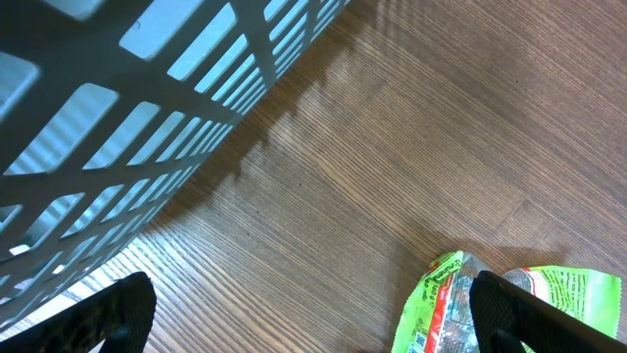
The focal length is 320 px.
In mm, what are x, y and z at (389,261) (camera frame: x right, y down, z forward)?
(68, 76, 288)

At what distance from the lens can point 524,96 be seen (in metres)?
0.283

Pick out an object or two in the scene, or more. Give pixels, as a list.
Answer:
- basket [147,117]

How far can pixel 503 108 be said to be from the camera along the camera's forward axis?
28.3 cm

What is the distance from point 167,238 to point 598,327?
37.6cm

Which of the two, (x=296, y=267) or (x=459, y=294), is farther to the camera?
(x=296, y=267)

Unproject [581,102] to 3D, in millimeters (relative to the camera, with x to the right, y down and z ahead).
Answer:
(240, -67, 283)

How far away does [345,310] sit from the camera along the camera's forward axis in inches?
11.39

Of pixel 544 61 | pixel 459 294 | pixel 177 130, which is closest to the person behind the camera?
pixel 177 130

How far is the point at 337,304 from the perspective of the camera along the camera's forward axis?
289 millimetres

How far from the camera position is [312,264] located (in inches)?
11.35

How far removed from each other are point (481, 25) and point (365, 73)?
112 mm

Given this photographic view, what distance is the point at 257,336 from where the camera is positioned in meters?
0.291

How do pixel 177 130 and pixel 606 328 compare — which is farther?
pixel 606 328

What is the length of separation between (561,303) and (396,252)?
13.8cm

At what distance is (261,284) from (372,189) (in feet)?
0.436

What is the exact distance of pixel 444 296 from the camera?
9.98 inches

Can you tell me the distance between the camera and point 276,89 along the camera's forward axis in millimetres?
284
